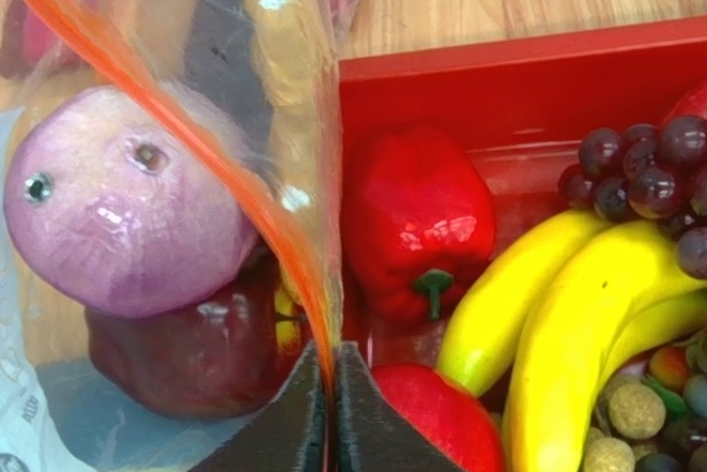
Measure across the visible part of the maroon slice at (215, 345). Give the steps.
Real size ≈ 6.3 cm
Opposite edges: (111, 381), (277, 324)
Size in the image = √((277 - 111)² + (381 - 324)²) = 176 px
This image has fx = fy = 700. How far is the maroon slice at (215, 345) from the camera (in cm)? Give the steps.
Depth = focal length × real size / size in the image = 700 × 6.3 / 176 = 25.1 cm
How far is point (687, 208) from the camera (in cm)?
26.8
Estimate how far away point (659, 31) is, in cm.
30.2
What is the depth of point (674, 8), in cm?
38.6
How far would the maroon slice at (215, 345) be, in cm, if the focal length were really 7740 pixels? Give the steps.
Depth = focal length × real size / size in the image = 7740 × 6.3 / 176 = 277.1 cm
